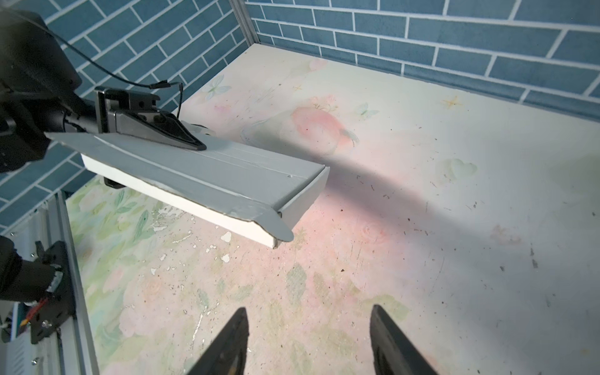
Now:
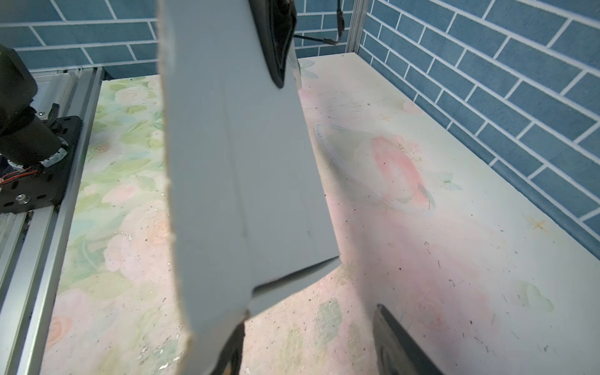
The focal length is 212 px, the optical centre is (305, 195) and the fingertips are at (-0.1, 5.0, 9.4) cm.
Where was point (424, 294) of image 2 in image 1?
[365, 219]
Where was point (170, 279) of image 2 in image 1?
[172, 319]
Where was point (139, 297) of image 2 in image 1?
[155, 343]
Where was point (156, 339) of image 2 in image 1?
[177, 364]
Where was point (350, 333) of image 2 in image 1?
[315, 282]
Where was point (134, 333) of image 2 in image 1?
[161, 368]
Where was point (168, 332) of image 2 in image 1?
[185, 356]
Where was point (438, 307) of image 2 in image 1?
[379, 223]
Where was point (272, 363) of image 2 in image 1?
[264, 335]
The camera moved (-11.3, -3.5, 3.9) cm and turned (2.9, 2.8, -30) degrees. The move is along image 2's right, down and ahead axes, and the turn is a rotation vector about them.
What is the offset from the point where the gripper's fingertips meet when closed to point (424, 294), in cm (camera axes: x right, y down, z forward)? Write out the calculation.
Match in image 1: (365, 219)
Lens distortion: small
With the camera's turn undone = (365, 219) rotated by (-2.9, -2.8, 30) degrees = (332, 253)
Disparity in x = 332 - 424 = -92 px
Pixels from centre = 332 - 305 = 27 px
Depth = (focal length · move right - pixels from centre · move ahead) / disparity = (212 · (-11.3) - 27 · 3.9) / (-92) = (-2395.6 - 105.3) / (-92) = -2500.9 / (-92) = 27.2 cm
Right of the camera ≈ 15.3 cm
Down from the camera ≈ 11.8 cm
From the fingertips = (right, down, depth) - fingertips = (15.3, 11.8, 27.2) - (-0.1, 5.0, 9.4) = (15.4, 6.8, 17.8) cm
If I closed now, would that point be between the fingertips? no
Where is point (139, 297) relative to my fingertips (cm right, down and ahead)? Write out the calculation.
Match in image 1: (155, 343)
Lens distortion: small, but non-square pixels can throw off triangulation
Estimated depth ≈ 24.8 cm
Right of the camera ≈ -19.5 cm
Down from the camera ≈ 11.2 cm
From the fingertips = (right, down, depth) - fingertips = (-19.5, 11.2, 24.8) - (-0.1, 5.0, 9.4) = (-19.4, 6.2, 15.4) cm
If I closed now, would that point be between the fingertips? no
